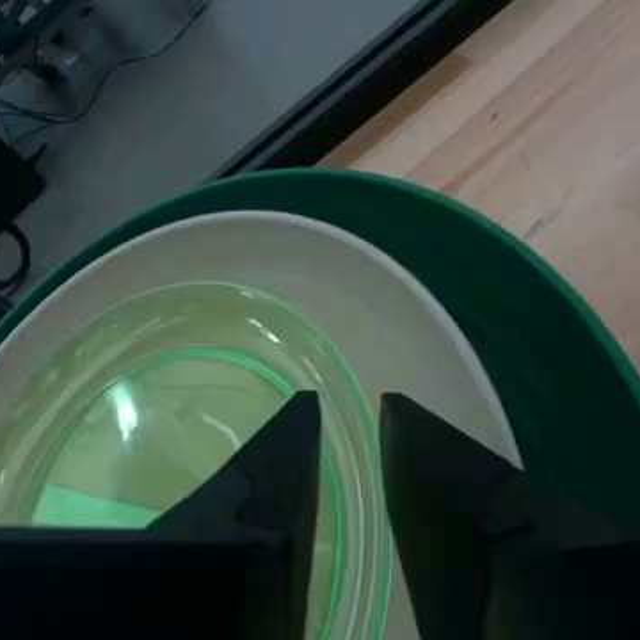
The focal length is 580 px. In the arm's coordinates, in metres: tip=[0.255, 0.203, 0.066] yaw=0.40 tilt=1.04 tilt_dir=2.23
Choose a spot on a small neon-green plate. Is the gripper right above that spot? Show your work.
Small neon-green plate: pixel (180, 418)
Spot straight below the gripper: (445, 534)
Gap right in the picture ≈ -0.071 m
Gap up in the picture ≈ 0.034 m
Picture right, in the arm's axes = (cos(yaw), sin(yaw)) = (cos(0.40), sin(0.40)) = (0.921, 0.389)
Picture up, in the arm's axes = (-sin(yaw), cos(yaw)) = (-0.389, 0.921)
Move = gap right · picture right + gap up · picture up = -0.071 · (0.921, 0.389) + 0.034 · (-0.389, 0.921) = (-0.079, 0.004) m
New position = tip + move = (0.255, 0.203) + (-0.079, 0.004) = (0.176, 0.207) m
Length of the move = √((-0.079)² + 0.004²) = 0.079 m
Lined up (within 0.02 m)? 0.079 ≥ 0.02, so no
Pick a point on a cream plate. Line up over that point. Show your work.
Cream plate: pixel (445, 381)
Spot straight below the gripper: (445, 534)
Gap right in the picture ≈ 0.016 m
Gap up in the picture ≈ 0.014 m
Picture right, in the arm's axes = (cos(yaw), sin(yaw)) = (cos(0.40), sin(0.40)) = (0.921, 0.389)
Picture up, in the arm's axes = (-sin(yaw), cos(yaw)) = (-0.389, 0.921)
Move = gap right · picture right + gap up · picture up = 0.016 · (0.921, 0.389) + 0.014 · (-0.389, 0.921) = (0.009, 0.019) m
New position = tip + move = (0.255, 0.203) + (0.009, 0.019) = (0.264, 0.222) m
Length of the move = √(0.009² + 0.019²) = 0.021 m
Already lined up (within 0.02 m)? 0.021 ≥ 0.02, so no
